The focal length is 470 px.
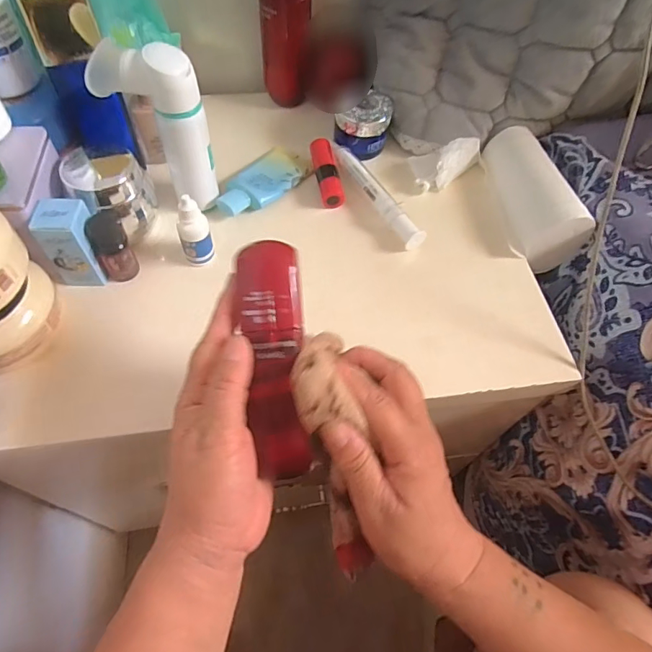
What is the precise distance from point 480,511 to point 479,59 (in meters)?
0.481

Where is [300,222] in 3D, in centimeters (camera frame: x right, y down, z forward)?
(-2.4, -10.0, 44.7)

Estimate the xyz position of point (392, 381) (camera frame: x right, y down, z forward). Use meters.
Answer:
(0.039, 0.033, 0.280)

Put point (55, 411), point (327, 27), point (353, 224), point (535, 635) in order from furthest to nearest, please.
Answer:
1. point (327, 27)
2. point (353, 224)
3. point (55, 411)
4. point (535, 635)

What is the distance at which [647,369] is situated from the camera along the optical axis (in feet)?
1.192

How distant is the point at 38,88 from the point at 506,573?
0.500m

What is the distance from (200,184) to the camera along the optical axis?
0.414 metres

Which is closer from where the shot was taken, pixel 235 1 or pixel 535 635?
pixel 535 635

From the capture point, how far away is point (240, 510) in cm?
24.3

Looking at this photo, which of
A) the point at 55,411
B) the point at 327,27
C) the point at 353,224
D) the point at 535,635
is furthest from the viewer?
the point at 327,27

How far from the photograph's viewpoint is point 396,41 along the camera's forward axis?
1.489 feet

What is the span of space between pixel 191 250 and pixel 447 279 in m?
0.222

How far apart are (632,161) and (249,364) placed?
15.83 inches

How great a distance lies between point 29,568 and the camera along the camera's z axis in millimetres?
452

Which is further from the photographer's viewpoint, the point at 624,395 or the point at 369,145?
the point at 369,145

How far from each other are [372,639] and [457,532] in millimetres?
538

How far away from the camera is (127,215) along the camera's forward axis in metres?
0.386

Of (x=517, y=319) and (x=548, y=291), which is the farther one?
(x=548, y=291)

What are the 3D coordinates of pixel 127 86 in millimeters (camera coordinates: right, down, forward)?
(-146, -176, 338)

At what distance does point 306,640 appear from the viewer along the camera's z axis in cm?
68.1

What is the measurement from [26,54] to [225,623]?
443mm

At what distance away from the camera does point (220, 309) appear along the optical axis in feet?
0.870

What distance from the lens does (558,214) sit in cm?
41.0
